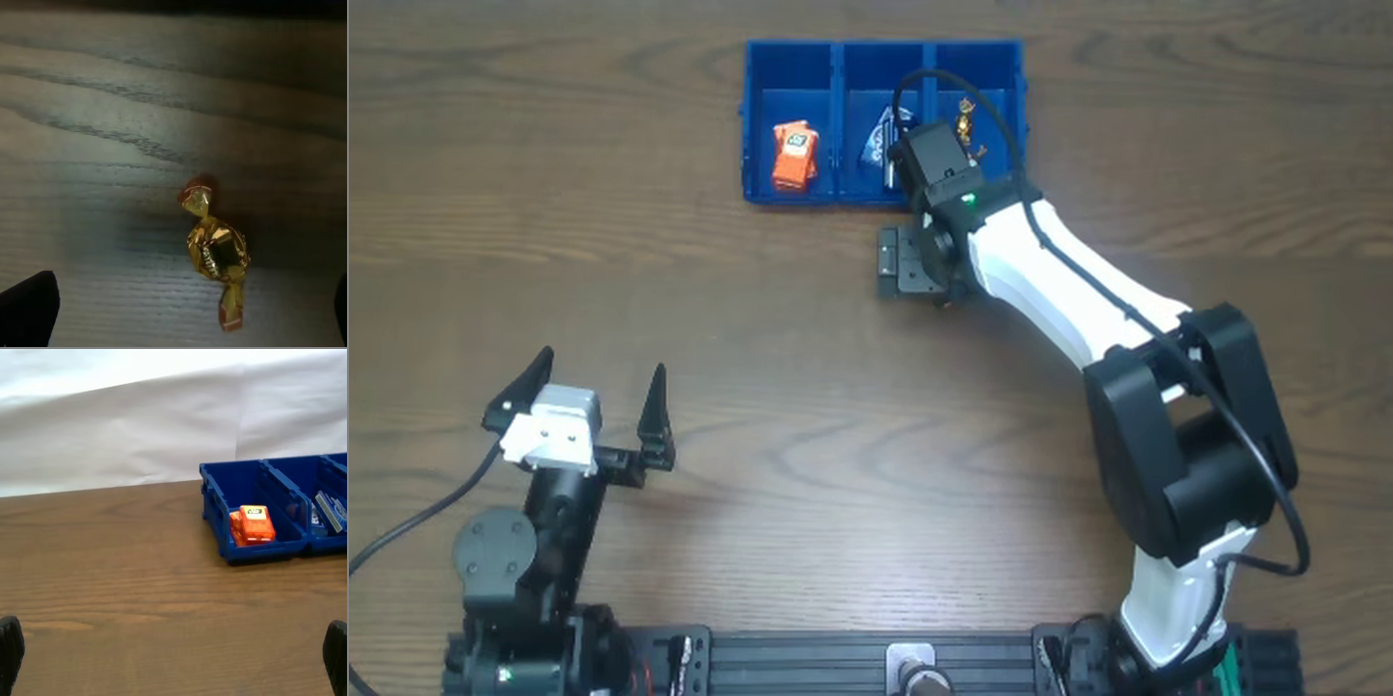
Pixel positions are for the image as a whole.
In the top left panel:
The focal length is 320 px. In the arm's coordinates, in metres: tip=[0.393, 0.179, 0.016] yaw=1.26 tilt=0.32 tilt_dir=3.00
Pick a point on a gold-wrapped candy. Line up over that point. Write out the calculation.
Gold-wrapped candy: at (216, 253)
Where the gripper would land: (204, 249)
Gap right in the image ~ 0.004 m
Gap up in the image ~ -0.001 m
Image right, in the arm's axes = (cos(yaw), sin(yaw)) = (cos(1.26), sin(1.26)) = (0.306, 0.952)
Image up, in the arm's axes = (-sin(yaw), cos(yaw)) = (-0.952, 0.306)
Move = gap right * image right + gap up * image up = 0.004 * (0.306, 0.952) + (-0.001) * (-0.952, 0.306) = (0.002, 0.004) m
Target = tip + move = (0.393, 0.179) + (0.002, 0.004) = (0.395, 0.183) m
Distance to move = sqrt(0.002**2 + 0.004**2) = 0.004 m
Lined up to begin with (within 0.02 m)? 0.004 < 0.02, so yes
